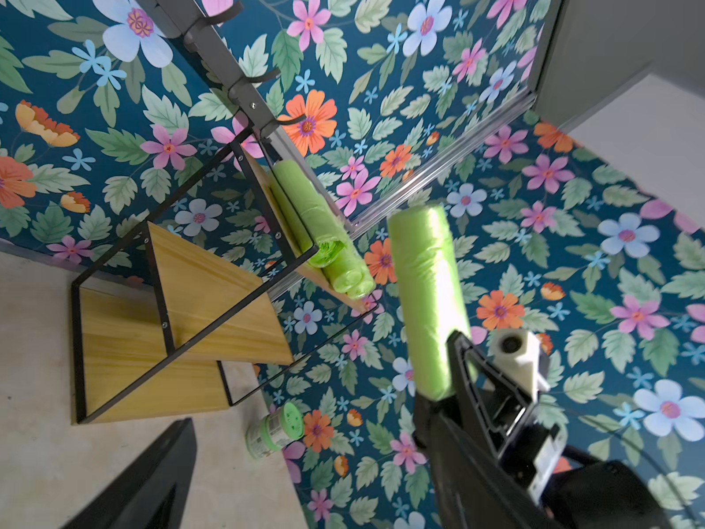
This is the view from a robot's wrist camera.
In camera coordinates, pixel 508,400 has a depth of 231mm.
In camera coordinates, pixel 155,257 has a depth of 368mm.
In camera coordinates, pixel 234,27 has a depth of 365mm.
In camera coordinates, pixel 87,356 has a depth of 376mm.
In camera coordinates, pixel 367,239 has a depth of 854mm.
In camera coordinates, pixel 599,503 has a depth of 244mm.
